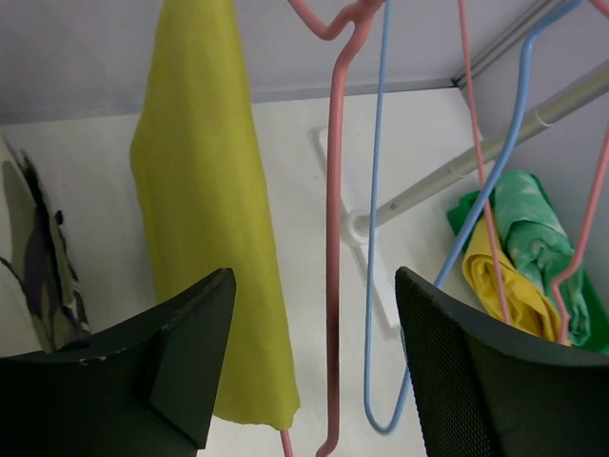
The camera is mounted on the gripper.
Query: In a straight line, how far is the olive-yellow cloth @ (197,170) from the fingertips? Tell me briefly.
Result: 10 centimeters, roughly.
